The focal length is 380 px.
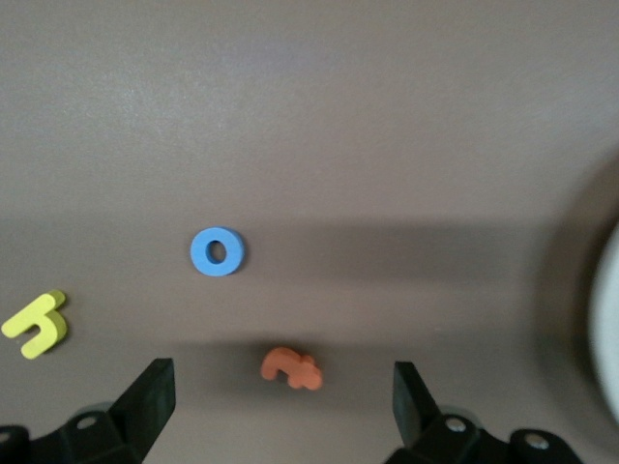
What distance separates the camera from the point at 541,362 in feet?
0.645

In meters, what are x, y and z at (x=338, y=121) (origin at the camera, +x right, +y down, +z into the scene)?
(0.013, -0.054, 0.181)

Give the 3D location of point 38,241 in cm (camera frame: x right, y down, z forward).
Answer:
(-14.1, 0.4, 19.1)

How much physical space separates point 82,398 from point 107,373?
21 mm

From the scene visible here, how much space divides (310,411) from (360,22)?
20.0 centimetres

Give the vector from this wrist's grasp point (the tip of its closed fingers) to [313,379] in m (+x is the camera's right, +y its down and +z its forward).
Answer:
(0.012, 0.016, 0.030)

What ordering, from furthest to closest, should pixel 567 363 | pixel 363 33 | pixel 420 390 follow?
pixel 567 363 → pixel 363 33 → pixel 420 390

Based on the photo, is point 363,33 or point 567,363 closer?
point 363,33

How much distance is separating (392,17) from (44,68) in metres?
0.169

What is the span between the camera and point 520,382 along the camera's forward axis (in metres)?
0.199

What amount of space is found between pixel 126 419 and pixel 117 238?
0.104 meters

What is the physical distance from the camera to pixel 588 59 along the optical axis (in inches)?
6.91

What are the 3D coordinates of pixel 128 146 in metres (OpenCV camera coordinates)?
(-0.091, -0.043, 0.184)

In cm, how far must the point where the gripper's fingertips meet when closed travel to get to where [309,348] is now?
3.6

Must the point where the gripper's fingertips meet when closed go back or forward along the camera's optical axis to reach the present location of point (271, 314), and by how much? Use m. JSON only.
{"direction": "forward", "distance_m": 0.032}

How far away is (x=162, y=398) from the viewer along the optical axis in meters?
0.137

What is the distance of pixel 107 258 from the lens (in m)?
0.192

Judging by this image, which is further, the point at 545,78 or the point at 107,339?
the point at 107,339

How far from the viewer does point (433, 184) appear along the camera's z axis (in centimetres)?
18.5

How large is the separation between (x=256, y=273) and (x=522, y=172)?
14.2 centimetres

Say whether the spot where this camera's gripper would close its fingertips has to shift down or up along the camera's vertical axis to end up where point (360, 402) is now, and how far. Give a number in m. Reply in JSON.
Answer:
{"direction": "down", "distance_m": 0.032}

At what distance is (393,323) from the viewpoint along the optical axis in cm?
19.6

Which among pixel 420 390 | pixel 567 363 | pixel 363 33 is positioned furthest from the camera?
pixel 567 363

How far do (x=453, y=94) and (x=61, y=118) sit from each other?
0.628 feet

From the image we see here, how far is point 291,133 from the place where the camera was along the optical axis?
0.598ft

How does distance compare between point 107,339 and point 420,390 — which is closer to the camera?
point 420,390

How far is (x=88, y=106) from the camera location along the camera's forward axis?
18.1cm
